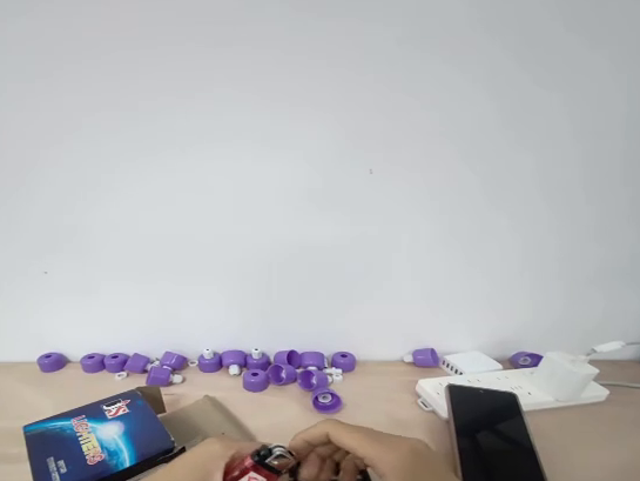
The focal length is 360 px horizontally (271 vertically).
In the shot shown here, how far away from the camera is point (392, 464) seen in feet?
0.57

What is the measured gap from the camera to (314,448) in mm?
207

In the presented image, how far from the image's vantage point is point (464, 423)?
1.28m

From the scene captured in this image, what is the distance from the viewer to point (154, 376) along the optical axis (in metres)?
0.45

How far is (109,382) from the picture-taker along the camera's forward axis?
18.37 inches

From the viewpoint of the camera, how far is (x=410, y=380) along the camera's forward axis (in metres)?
0.53

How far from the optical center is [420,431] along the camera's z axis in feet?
1.34

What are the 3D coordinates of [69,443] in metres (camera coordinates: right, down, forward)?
(-0.232, 0.247, 0.260)

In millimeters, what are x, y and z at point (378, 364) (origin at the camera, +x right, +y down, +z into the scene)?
(96, 260, 569)

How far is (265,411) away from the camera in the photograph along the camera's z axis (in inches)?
16.57

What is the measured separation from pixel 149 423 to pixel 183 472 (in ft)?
0.58

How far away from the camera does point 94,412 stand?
1.013 feet

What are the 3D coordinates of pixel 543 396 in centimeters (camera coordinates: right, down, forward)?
(28.8, 26.8, 48.8)

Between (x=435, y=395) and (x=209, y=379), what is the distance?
0.31 metres
